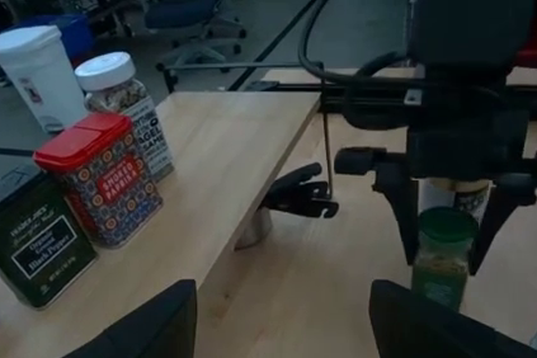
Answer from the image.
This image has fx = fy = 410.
Horizontal move in the image needed to bring the dark green tin at <27, 236> to the green-lidded jar: right.
If the green-lidded jar were picked up and set down at the red tin at <98, 175>, it would have traveled across the image to the left.
the on-screen vertical direction for getting the green-lidded jar to the red tin at <98, 175> is up
Along the image's vertical axis, the red tin at <98, 175> is displaced from the dark green tin at <27, 236> in this direction: up.
